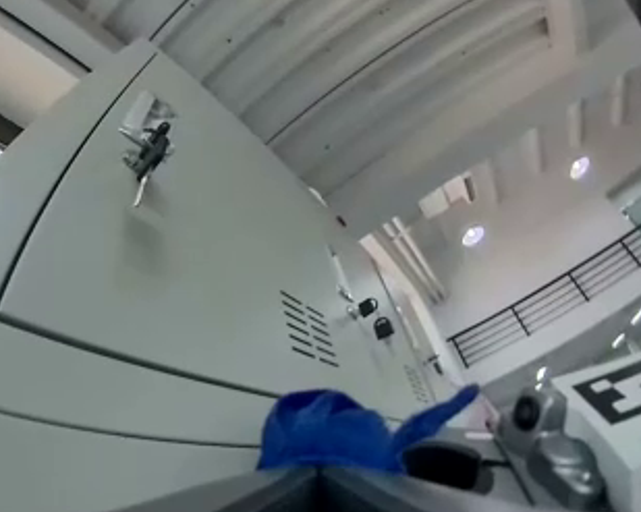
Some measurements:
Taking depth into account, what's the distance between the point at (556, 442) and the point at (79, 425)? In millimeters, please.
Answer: 198 mm
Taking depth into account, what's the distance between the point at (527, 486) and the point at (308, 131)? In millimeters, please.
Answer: 1714 mm
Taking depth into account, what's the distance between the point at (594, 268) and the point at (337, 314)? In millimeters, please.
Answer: 6991 mm
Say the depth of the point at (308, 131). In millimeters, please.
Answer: 1631 mm
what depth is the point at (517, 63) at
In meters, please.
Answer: 1.483 m
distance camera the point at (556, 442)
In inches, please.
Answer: 4.3 in
